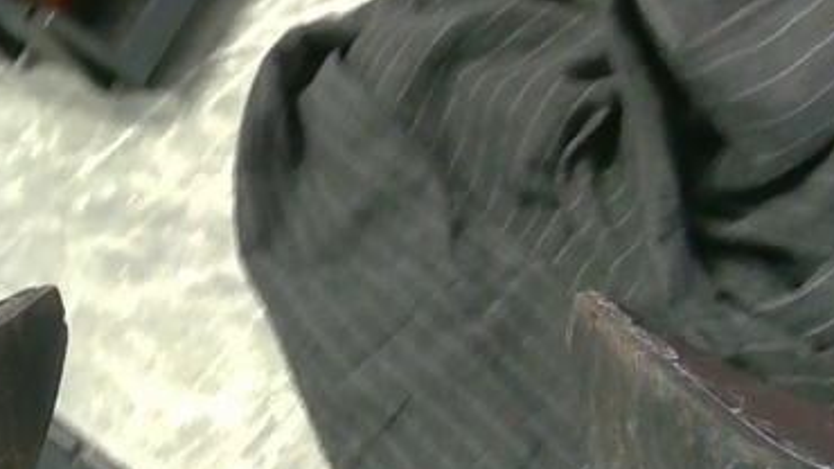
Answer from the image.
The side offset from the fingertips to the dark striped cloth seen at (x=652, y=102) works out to 4.2 inches right.
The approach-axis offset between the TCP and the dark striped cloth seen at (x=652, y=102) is 5.3 inches.
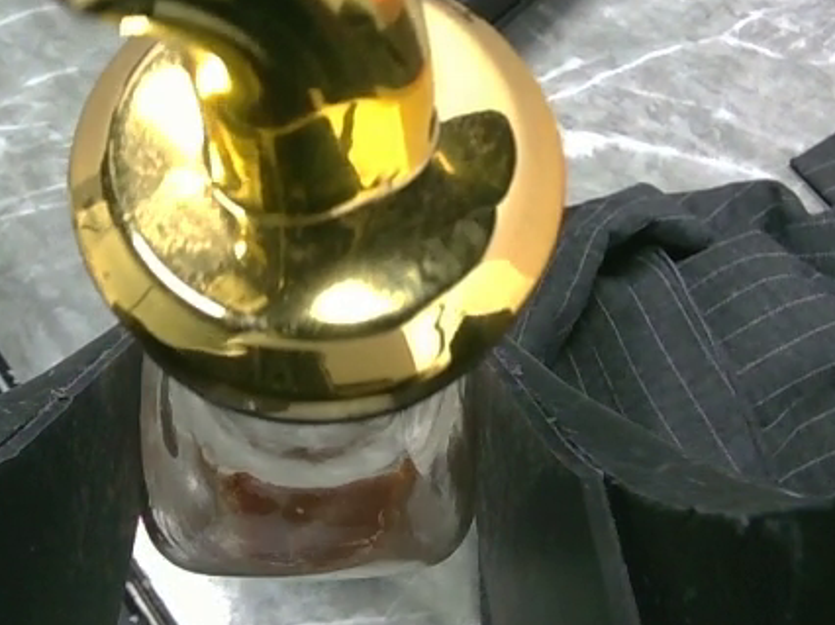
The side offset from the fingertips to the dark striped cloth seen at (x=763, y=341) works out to 5.7 inches right.
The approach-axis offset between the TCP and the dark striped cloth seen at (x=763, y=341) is 2.2 inches.
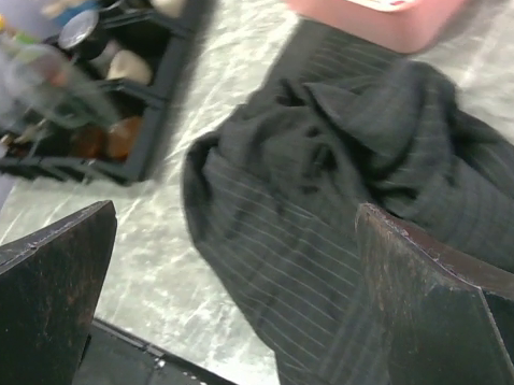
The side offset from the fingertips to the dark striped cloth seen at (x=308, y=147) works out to 2.3 inches right.
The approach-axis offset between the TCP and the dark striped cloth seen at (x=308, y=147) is 7.2 inches.
